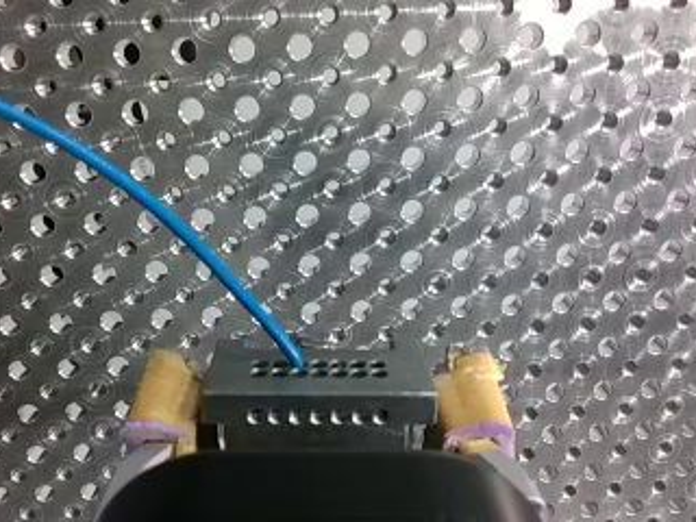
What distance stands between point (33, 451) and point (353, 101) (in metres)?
0.20

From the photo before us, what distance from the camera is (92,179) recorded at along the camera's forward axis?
0.24 meters

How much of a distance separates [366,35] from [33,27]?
11.6cm

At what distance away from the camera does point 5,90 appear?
22.9 centimetres

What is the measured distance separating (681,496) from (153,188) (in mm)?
268

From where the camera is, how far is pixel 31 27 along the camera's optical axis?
0.22 meters

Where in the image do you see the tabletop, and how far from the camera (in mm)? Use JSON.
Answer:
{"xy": [570, 218], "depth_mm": 264}

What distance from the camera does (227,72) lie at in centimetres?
23.3

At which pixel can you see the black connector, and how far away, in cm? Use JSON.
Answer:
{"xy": [318, 401], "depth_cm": 11.0}

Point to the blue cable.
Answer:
(120, 183)

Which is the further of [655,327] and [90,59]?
[655,327]

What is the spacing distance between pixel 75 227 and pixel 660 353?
0.24 m

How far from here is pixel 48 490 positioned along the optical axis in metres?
0.28

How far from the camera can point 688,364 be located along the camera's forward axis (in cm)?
28.5

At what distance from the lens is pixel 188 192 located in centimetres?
24.5

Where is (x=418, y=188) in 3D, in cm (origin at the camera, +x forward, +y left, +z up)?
(25.3, -2.7, 2.8)

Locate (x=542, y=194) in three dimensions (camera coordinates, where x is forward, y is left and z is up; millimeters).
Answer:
(260, -75, 26)

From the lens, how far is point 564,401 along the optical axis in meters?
0.28
